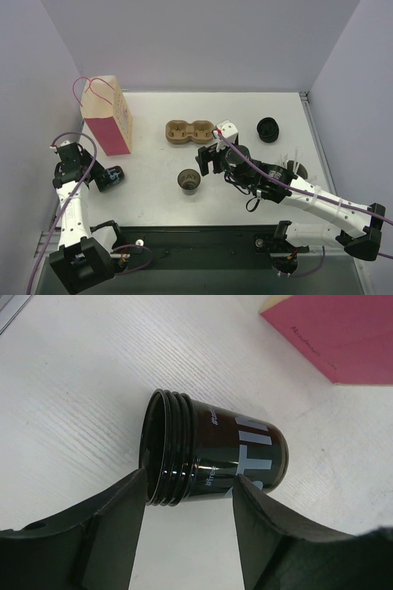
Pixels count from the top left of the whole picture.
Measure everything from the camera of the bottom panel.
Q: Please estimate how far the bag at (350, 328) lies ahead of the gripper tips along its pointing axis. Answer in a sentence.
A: Along the tool axis, the bag at (350, 328) sits beyond the tool tip by 99 mm.
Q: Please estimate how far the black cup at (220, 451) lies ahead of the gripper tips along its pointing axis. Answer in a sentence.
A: Along the tool axis, the black cup at (220, 451) sits beyond the tool tip by 31 mm.
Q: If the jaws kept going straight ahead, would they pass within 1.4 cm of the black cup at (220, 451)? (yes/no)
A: No.
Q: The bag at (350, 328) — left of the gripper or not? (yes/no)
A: No.
